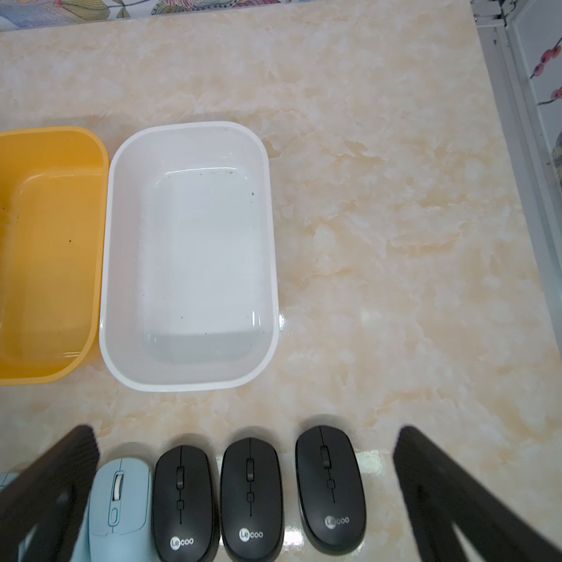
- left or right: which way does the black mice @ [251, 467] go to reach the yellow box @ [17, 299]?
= left
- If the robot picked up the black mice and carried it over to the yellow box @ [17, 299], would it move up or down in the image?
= up
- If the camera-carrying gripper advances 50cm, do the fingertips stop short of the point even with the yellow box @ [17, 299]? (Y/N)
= N.
